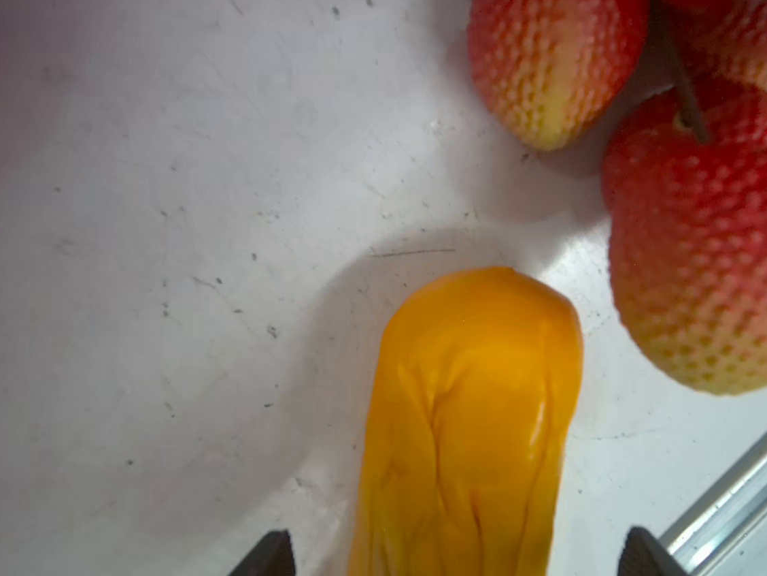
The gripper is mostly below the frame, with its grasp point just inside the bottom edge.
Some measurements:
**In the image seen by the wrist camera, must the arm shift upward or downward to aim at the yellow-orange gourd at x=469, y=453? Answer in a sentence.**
As shown by the wrist cam, the gripper reaches the yellow-orange gourd at x=469, y=453 in aim by moving up.

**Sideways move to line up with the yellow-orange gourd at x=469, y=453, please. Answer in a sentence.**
Laterally, the yellow-orange gourd at x=469, y=453 lies away from the gripper tips by 5 mm to the right.

